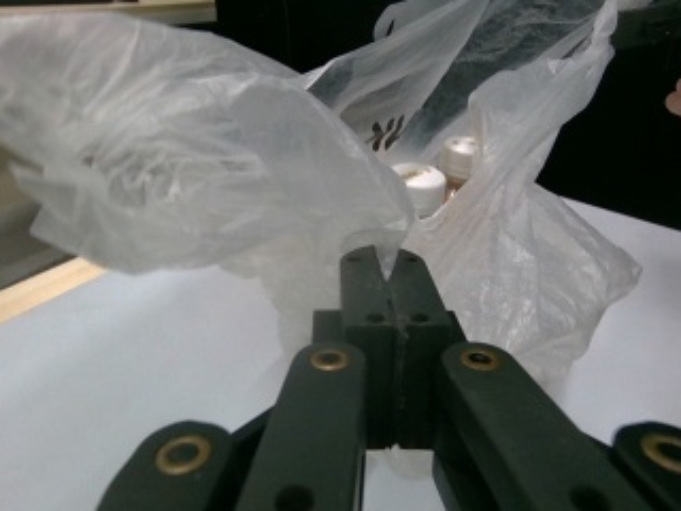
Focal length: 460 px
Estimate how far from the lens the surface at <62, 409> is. That's 0.295 m.
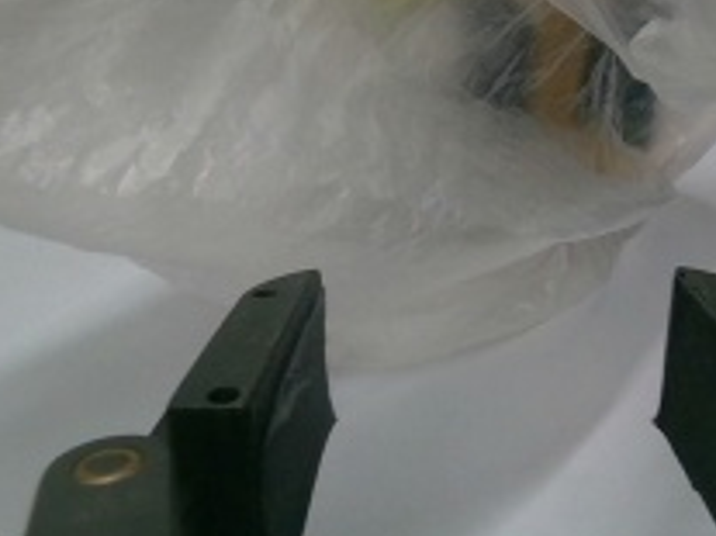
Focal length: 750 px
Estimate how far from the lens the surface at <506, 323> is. That's 0.259 m.
